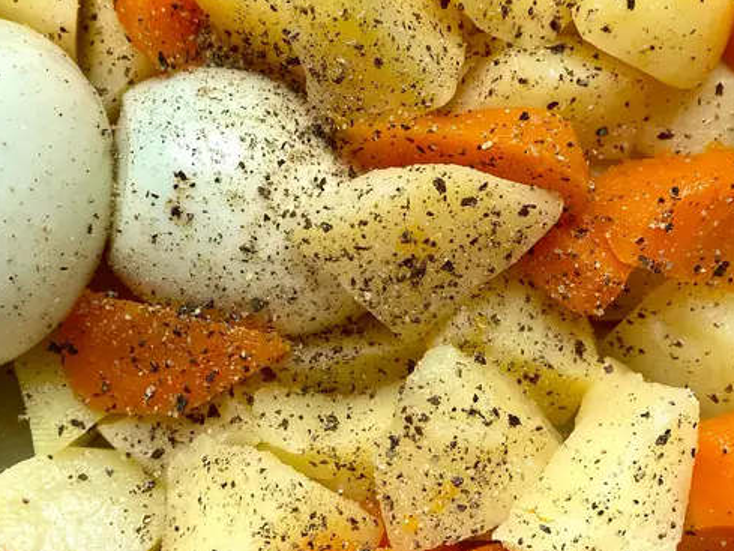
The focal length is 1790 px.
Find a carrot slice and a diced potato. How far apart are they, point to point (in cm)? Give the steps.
Carrot slice: pixel (481, 147), depth ≈ 27.5 cm
Diced potato: pixel (611, 497), depth ≈ 27.1 cm
Difference in the image plane ≈ 5.7 cm
Depth difference = 27.5 − 27.1 = 0.4 cm
Distance = √(difference in the image plane² + depth difference²) = √(5.7² + 0.4²) = 5.7 cm
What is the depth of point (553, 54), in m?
0.287
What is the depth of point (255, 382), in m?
0.295
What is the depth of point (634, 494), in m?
0.271
